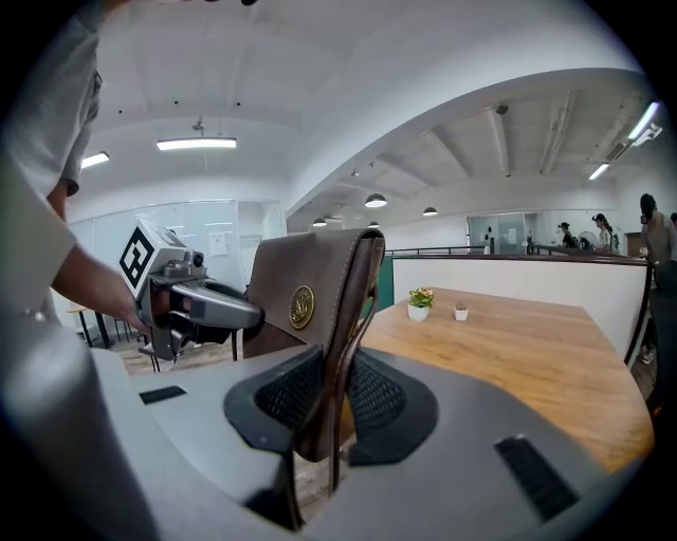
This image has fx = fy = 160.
the point at <370, 174> depth:
4.42 metres.
the point at <388, 194> distance to camera:
5.46 metres.
the point at <308, 219> camera depth:
5.89 metres.
